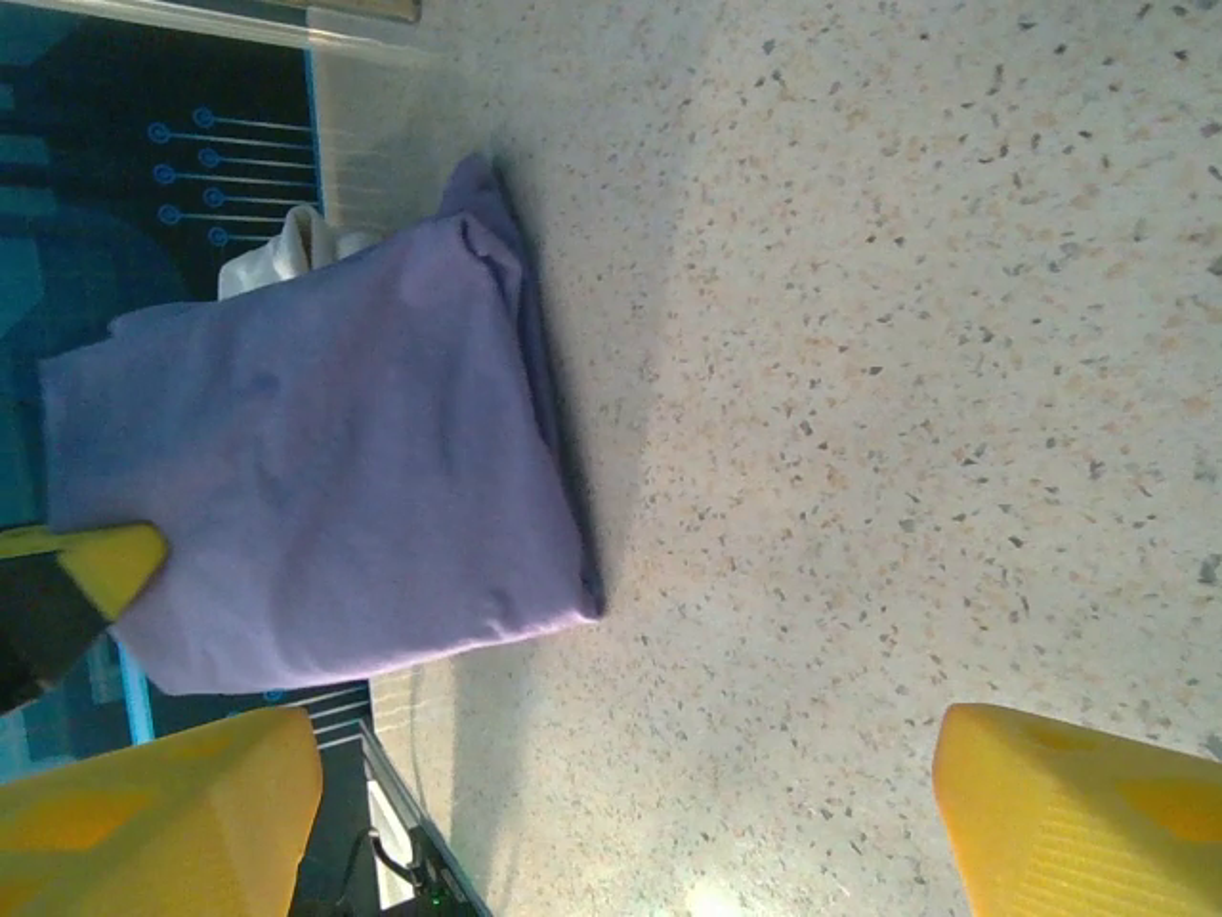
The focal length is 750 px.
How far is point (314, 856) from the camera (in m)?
0.814
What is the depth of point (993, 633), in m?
0.166
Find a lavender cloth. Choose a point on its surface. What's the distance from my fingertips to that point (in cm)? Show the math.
Where the fingertips would meet: at (625, 743), depth ≈ 9.3 cm
Lavender cloth: at (333, 438), depth ≈ 32.3 cm
Forward = object depth − fingertip depth = 32.3 − 9.3 = 23.0 cm
Right of the fingertips ≈ -12.3 cm
Down from the fingertips ≈ -4.7 cm
Straight-line distance = √(forward² + right² + down²) = √(23.0² + (-12.3)² + (-4.7)²) = 26.5 cm
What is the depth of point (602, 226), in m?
0.288
